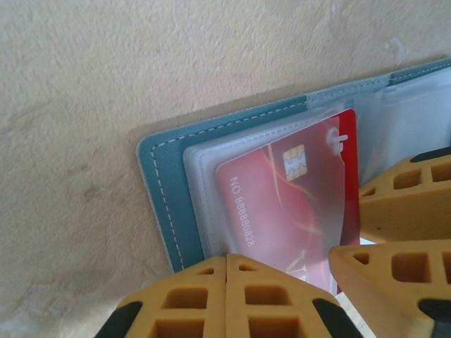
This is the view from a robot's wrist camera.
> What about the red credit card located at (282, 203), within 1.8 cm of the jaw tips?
No
